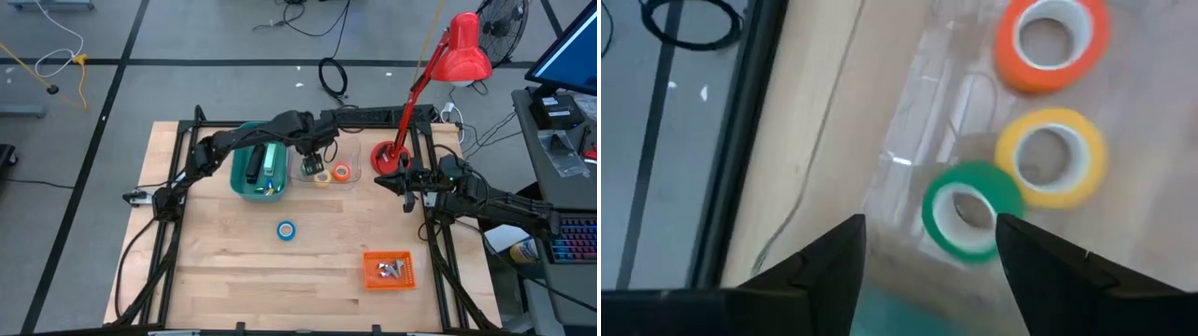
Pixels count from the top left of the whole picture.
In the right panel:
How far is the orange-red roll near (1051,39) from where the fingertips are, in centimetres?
16.5
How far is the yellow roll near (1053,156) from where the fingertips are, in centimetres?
13.3
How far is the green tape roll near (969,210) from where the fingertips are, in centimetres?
10.7
